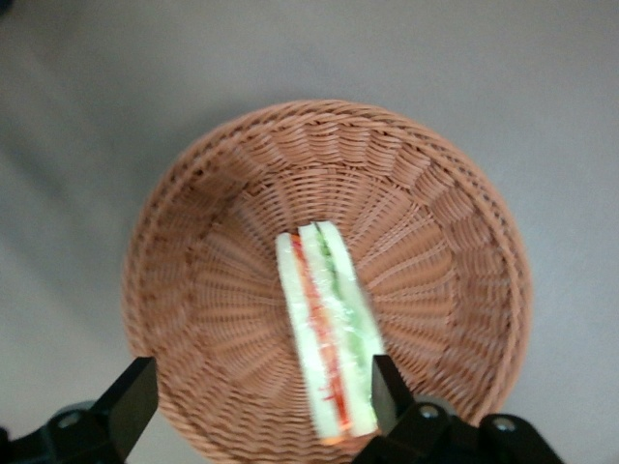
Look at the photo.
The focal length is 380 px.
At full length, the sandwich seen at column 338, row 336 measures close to 5.6 in.
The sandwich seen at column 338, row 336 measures 1.9 in across.
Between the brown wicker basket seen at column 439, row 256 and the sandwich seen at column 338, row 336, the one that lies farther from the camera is the brown wicker basket.
